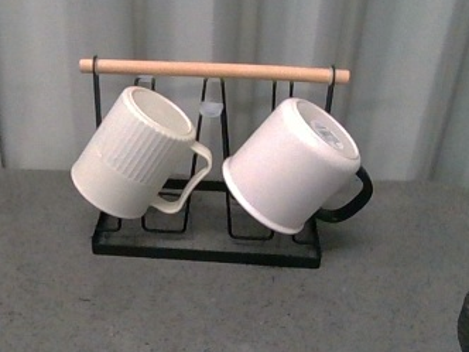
In the photo, the cup at <146, 136> is found to the left of the gripper.
Measured along the approach axis, the fingertips are short of the cup at <146, 136> by 35 centimetres.
